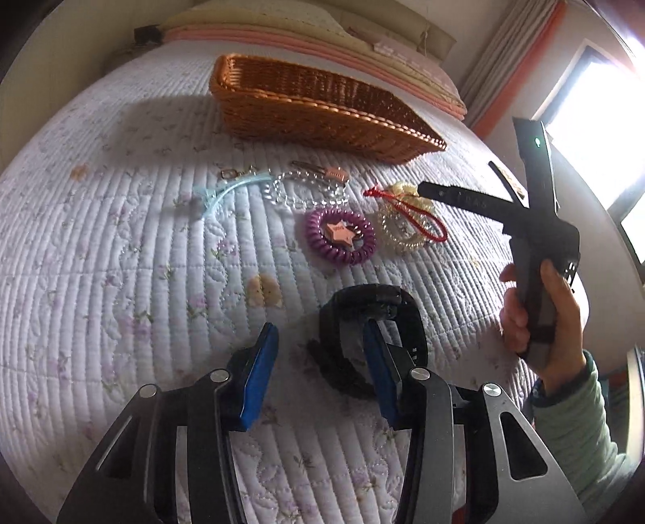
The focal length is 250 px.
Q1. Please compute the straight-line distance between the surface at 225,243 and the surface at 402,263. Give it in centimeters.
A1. 13.9

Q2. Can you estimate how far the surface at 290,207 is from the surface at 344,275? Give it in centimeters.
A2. 6.8

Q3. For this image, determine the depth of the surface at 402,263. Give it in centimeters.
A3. 20.0

